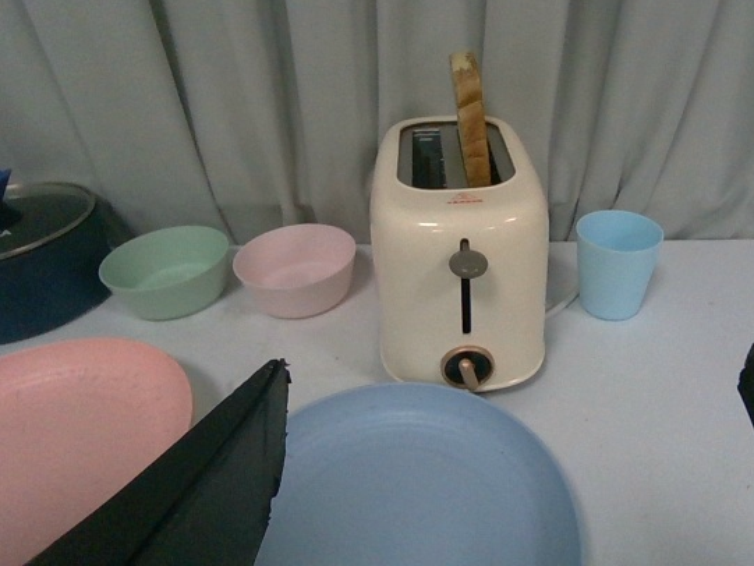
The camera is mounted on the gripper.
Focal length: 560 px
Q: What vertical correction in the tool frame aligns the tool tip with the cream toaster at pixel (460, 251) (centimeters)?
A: In the end effector's frame, the vertical correction needed to align with the cream toaster at pixel (460, 251) is 11.7 centimeters down.
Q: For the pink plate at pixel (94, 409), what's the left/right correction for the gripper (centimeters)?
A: The left/right displacement of the pink plate at pixel (94, 409) relative to the tool tip is 28.3 centimeters to the left.
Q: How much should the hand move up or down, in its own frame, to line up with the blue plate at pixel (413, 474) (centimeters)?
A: The up/down offset of the blue plate at pixel (413, 474) from the tool axis, in the gripper's frame, is 25.3 centimeters down.
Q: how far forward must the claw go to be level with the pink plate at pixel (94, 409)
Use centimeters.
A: The forward offset of the pink plate at pixel (94, 409) from the gripper's fingertips along the tool axis is 22.6 centimeters.
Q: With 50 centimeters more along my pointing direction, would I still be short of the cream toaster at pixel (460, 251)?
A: no
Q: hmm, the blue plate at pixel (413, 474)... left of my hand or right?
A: The blue plate at pixel (413, 474) is positioned to the gripper's left.
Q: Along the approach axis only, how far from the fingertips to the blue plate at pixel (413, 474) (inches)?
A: The blue plate at pixel (413, 474) lies ahead of the gripper tips, along the gripper axis, by 6.5 inches.
